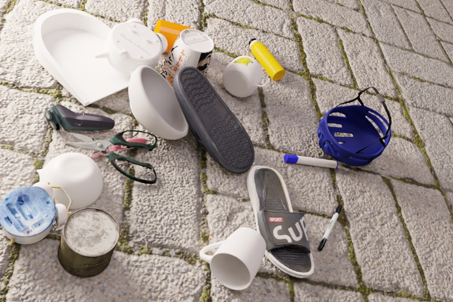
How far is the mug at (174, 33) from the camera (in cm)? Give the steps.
Edges: (189, 27), (165, 52)
True size: about 9.3 cm
Apparent size = sqrt((189 - 165)^2 + (52 - 27)^2) = 35 px
Focal length: about 500 px
Depth = focal length * true size / apparent size = 500 * 9.3 / 35 = 132.9 cm
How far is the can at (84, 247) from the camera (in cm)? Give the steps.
Edges: (88, 207), (88, 277)
True size: about 11.5 cm
Apparent size = 277 - 207 = 70 px
Depth = focal length * true size / apparent size = 500 * 11.5 / 70 = 82.1 cm
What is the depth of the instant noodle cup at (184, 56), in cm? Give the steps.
Edges: (201, 31), (172, 85)
True size: about 14.9 cm
Apparent size = sqrt((201 - 172)^2 + (85 - 31)^2) = 61 px
Depth = focal length * true size / apparent size = 500 * 14.9 / 61 = 122.1 cm
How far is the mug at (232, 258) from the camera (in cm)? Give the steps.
Edges: (213, 276), (263, 239)
True size: about 11.5 cm
Apparent size = sqrt((263 - 213)^2 + (276 - 239)^2) = 62 px
Depth = focal length * true size / apparent size = 500 * 11.5 / 62 = 92.7 cm
